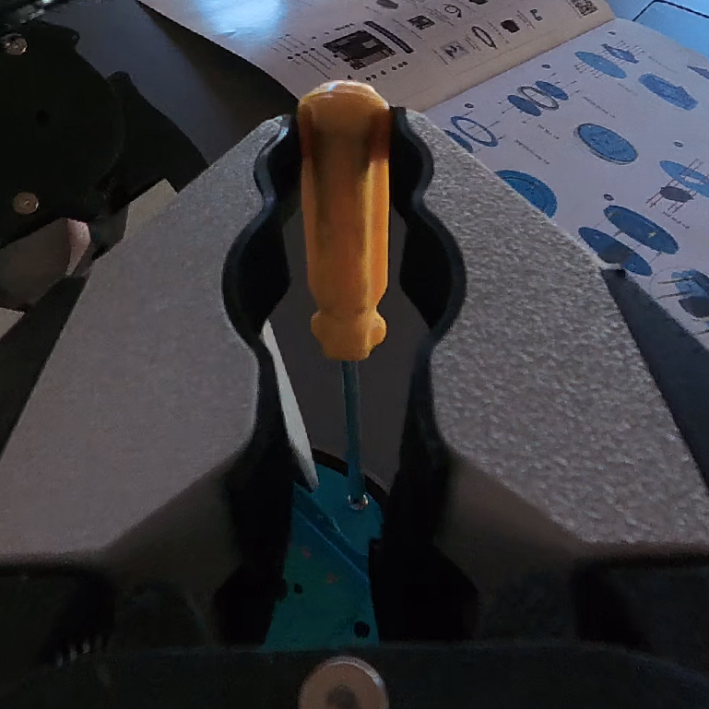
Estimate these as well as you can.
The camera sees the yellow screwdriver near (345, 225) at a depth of 14.6 centimetres.
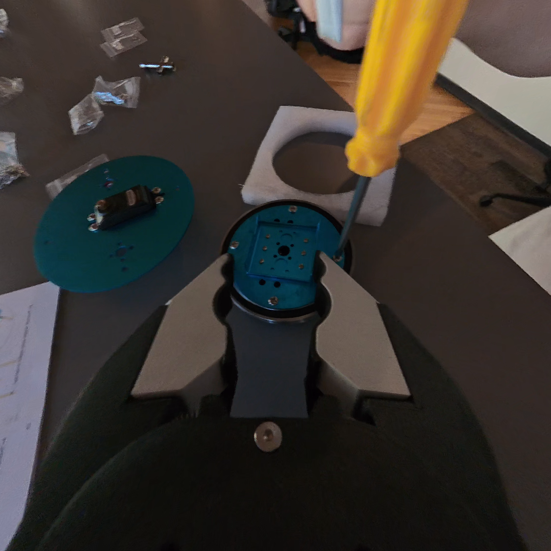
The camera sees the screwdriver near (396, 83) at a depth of 5.9 centimetres.
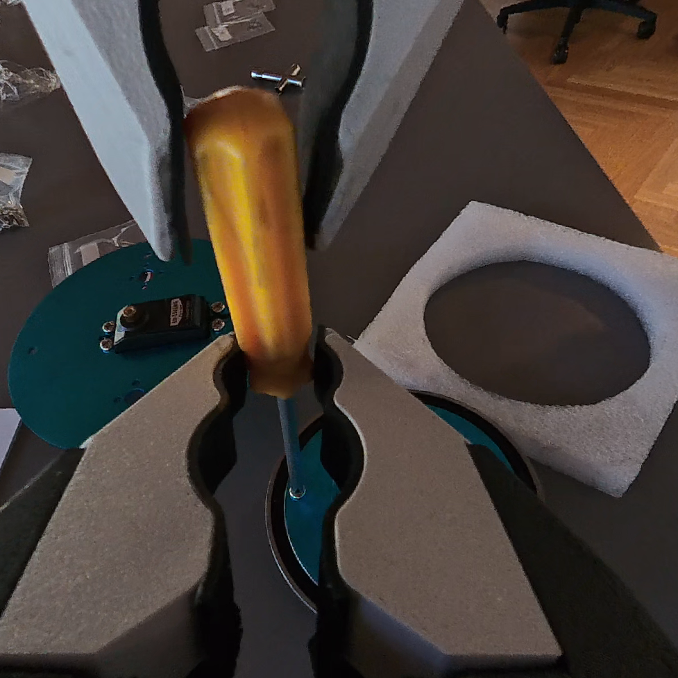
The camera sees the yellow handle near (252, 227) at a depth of 9.2 centimetres.
